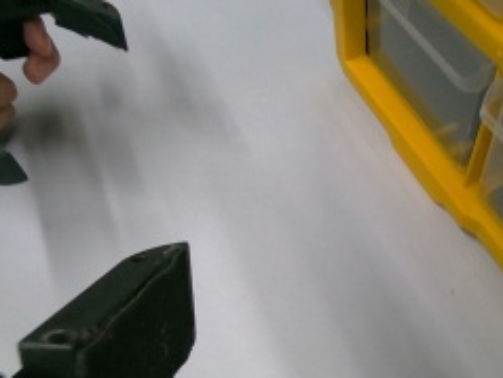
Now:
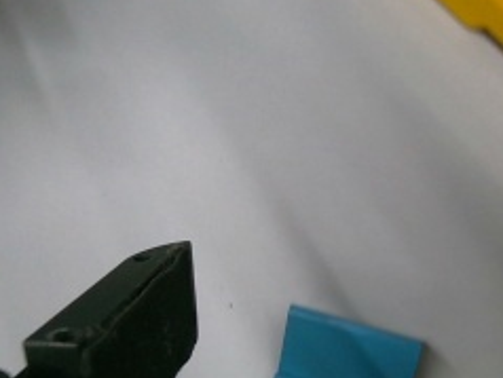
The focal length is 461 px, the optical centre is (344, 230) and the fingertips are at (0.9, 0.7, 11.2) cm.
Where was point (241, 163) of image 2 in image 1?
[256, 300]
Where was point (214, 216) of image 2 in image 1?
[233, 341]
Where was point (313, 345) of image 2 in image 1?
out of view
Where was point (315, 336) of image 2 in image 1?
out of view
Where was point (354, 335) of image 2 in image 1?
out of view
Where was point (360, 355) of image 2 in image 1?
out of view
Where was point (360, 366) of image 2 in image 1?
out of view
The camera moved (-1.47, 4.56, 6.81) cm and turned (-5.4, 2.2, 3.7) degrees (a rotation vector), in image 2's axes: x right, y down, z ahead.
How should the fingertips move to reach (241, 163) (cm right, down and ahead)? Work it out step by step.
In image 1: (256, 300)
Lens distortion: small
Without the rotation = (256, 300) rotated by (5.4, -2.2, -3.7) degrees = (242, 263)
Parallax in y = 263 - 163 = 100 px
Pixels from centre = 263 - 230 = 33 px
Depth = (focal length · move down - pixels from centre · move ahead) / parallax = (461 · 4.56 - 33 · 6.81) / 100 = (2102.16 - 224.73) / 100 = 1877.43 / 100 = 18.8 cm
Right of the camera = (x - centre x) · depth / focal length = (241 - 344) · 18.8 / 461 = -4.2 cm
Down from the camera = (y - centre y) · depth / focal length = (163 - 230) · 18.8 / 461 = -2.7 cm
From the fingertips = (right, down, depth) - fingertips = (-4.2, -2.7, 18.8) - (0.9, 0.7, 11.2) = (-5.1, -3.4, 7.6) cm
Is that point where the fingertips would close? no
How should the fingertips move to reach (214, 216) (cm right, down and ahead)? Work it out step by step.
In image 1: (233, 341)
Lens distortion: small
Without the rotation = (233, 341) rotated by (5.4, -2.2, -3.7) degrees = (222, 304)
Parallax in y = 304 - 216 = 88 px
Pixels from centre = 304 - 230 = 74 px
Depth = (focal length · move down - pixels from centre · move ahead) / parallax = (461 · 4.56 - 74 · 6.81) / 88 = (2102.16 - 503.94) / 88 = 1598.22 / 88 = 18.2 cm
Right of the camera = (x - centre x) · depth / focal length = (214 - 344) · 18.2 / 461 = -5.1 cm
Down from the camera = (y - centre y) · depth / focal length = (216 - 230) · 18.2 / 461 = -0.6 cm
From the fingertips = (right, down, depth) - fingertips = (-5.1, -0.6, 18.2) - (0.9, 0.7, 11.2) = (-6.0, -1.3, 7.0) cm
Is that point where the fingertips would close? no
